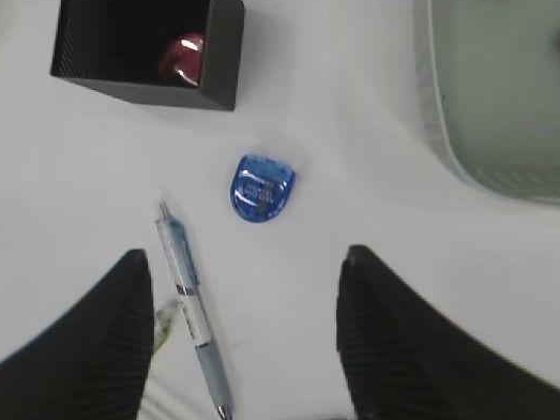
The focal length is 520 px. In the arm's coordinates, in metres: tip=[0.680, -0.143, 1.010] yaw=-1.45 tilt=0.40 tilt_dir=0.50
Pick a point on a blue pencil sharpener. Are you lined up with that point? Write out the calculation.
Blue pencil sharpener: pixel (261, 190)
Where the gripper would land: (286, 175)
Offset right in the image ≈ -0.015 m
Offset up in the image ≈ -0.008 m
Image right, in the arm's axes = (cos(yaw), sin(yaw)) = (cos(-1.45), sin(-1.45)) = (0.121, -0.993)
Image up, in the arm's axes = (-sin(yaw), cos(yaw)) = (0.993, 0.121)
Move = offset right · image right + offset up · image up = -0.015 · (0.121, -0.993) + (-0.008) · (0.993, 0.121) = (-0.010, 0.014) m
Goal = tip + move = (0.680, -0.143) + (-0.010, 0.014) = (0.670, -0.129) m
Distance to move = √((-0.010)² + 0.014²) = 0.017 m
Lined up (within 0.02 m)? 0.017 < 0.02, so yes
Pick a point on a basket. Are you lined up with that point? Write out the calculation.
Basket: pixel (428, 76)
Where the gripper would land: (286, 175)
Offset right in the image ≈ 0.071 m
Offset up in the image ≈ 0.054 m
Image right, in the arm's axes = (cos(yaw), sin(yaw)) = (cos(-1.45), sin(-1.45)) = (0.121, -0.993)
Image up, in the arm's axes = (-sin(yaw), cos(yaw)) = (0.993, 0.121)
Move = offset right · image right + offset up · image up = 0.071 · (0.121, -0.993) + 0.054 · (0.993, 0.121) = (0.062, -0.064) m
Goal = tip + move = (0.680, -0.143) + (0.062, -0.064) = (0.742, -0.207) m
Distance to move = √(0.062² + (-0.064)²) = 0.089 m
Lined up (within 0.02 m)? 0.089 ≥ 0.02, so no
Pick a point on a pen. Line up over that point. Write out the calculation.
Pen: pixel (190, 311)
Where the gripper would land: (286, 175)
Offset right in the image ≈ -0.061 m
Offset up in the image ≈ -0.086 m
Image right, in the arm's axes = (cos(yaw), sin(yaw)) = (cos(-1.45), sin(-1.45)) = (0.121, -0.993)
Image up, in the arm's axes = (-sin(yaw), cos(yaw)) = (0.993, 0.121)
Move = offset right · image right + offset up · image up = -0.061 · (0.121, -0.993) + (-0.086) · (0.993, 0.121) = (-0.093, 0.050) m
Goal = tip + move = (0.680, -0.143) + (-0.093, 0.050) = (0.587, -0.093) m
Distance to move = √((-0.093)² + 0.050²) = 0.106 m
Already lined up (within 0.02 m)? 0.106 ≥ 0.02, so no
